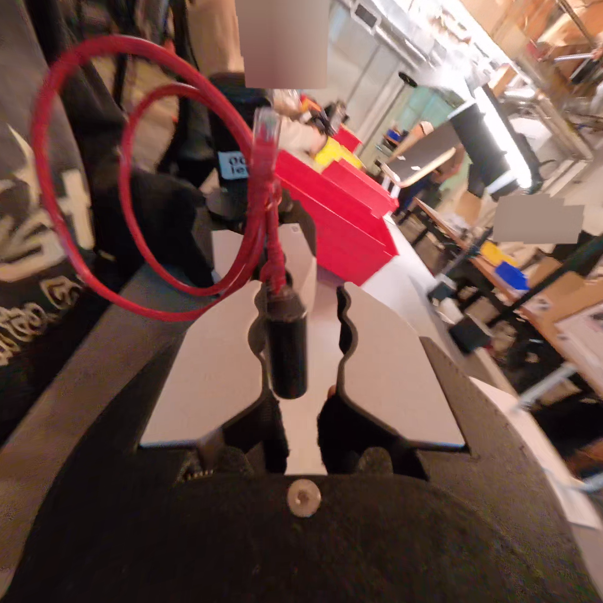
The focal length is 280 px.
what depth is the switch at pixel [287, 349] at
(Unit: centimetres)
14.8 cm.
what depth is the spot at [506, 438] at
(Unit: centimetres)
6.3 cm.
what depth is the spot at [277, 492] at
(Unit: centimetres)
5.0 cm.
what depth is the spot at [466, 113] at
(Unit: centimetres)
78.6 cm.
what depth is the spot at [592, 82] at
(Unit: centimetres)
400.5 cm.
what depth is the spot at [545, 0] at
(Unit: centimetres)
368.8 cm.
